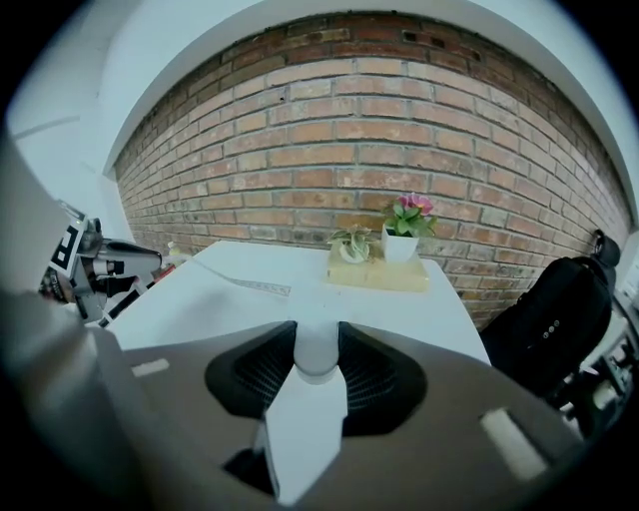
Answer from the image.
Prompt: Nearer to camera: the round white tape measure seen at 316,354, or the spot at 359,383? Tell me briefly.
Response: The spot at 359,383 is closer.

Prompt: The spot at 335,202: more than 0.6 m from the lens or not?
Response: no

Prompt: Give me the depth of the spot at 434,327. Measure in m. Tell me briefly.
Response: Its depth is about 0.211 m.

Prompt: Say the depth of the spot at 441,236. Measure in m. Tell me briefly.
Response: It's 0.361 m away.

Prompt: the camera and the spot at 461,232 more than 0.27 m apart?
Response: yes

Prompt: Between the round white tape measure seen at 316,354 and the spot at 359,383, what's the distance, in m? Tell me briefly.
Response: Somewhere around 0.035 m.

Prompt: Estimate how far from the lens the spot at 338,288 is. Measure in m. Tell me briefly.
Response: Depth: 0.316 m.

